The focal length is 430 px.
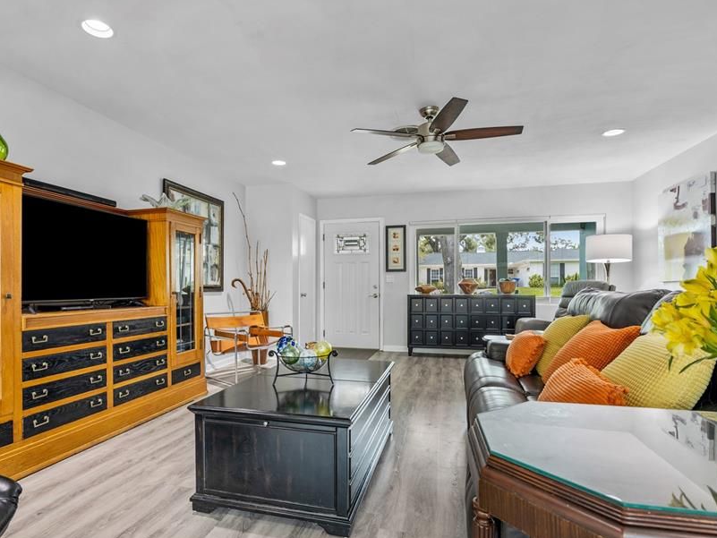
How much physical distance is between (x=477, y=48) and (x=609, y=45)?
747 millimetres

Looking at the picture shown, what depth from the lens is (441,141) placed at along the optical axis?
3323mm

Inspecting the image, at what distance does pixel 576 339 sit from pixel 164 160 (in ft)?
12.8

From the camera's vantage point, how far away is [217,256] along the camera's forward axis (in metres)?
5.20

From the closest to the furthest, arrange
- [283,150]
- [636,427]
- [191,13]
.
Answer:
1. [636,427]
2. [191,13]
3. [283,150]

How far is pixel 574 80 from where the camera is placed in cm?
310

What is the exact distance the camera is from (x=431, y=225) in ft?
22.4

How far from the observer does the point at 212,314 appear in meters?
5.04

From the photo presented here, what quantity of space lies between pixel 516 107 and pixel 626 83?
2.34 feet

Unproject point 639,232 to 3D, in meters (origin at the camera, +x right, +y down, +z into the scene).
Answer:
(3.67, -0.47, 6.02)

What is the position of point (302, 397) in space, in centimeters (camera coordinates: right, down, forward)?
(-28, 62, 205)

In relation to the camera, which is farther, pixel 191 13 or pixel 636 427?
pixel 191 13

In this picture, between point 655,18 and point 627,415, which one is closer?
point 627,415

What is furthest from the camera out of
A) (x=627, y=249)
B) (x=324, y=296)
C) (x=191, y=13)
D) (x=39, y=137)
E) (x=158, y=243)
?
(x=324, y=296)

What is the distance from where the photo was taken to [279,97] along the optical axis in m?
3.21

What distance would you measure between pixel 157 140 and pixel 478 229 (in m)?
4.61

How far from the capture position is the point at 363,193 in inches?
268

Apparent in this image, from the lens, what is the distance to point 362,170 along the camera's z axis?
17.6ft

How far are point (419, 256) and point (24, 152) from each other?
5214mm

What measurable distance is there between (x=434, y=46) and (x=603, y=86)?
55.8 inches

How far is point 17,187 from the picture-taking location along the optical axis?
2.27m

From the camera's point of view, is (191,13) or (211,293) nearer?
(191,13)

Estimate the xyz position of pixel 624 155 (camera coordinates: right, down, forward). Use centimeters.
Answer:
(287, -123, 499)
